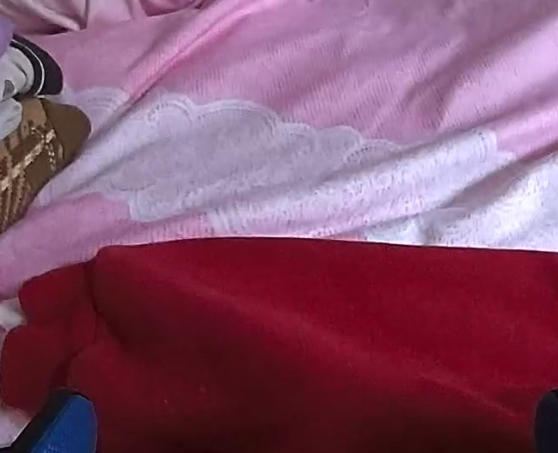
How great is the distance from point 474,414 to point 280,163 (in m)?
0.203

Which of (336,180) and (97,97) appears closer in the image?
(336,180)

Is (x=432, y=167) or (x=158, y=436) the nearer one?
(x=158, y=436)

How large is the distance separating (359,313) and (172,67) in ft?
0.900

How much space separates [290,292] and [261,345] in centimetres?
4.5

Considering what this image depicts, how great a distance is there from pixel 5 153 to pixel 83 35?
17.6 centimetres

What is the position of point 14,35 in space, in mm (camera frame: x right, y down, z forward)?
(-205, -146, 352)

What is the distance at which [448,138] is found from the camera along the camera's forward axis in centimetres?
31.5

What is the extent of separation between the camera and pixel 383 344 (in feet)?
0.669

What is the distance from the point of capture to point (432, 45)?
1.264 feet

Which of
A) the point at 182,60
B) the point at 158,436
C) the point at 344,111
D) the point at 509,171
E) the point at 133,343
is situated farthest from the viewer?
the point at 182,60

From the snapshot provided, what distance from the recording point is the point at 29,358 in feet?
0.624

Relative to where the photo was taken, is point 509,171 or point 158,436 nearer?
point 158,436

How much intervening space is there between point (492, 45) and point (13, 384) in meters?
0.378

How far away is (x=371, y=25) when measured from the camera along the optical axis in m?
0.420

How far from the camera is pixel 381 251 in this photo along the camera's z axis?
0.248 meters

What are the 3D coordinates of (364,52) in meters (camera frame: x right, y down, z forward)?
(0.065, -0.136, 0.394)

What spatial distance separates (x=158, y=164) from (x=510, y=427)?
0.260 meters

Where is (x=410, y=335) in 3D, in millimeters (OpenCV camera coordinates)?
(54, 45, 212)

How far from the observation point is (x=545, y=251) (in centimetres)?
26.6

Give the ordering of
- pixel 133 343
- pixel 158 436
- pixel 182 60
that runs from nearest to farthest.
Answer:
pixel 158 436 → pixel 133 343 → pixel 182 60

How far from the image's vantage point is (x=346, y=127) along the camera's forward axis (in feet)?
1.136

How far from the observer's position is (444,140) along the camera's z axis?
314mm
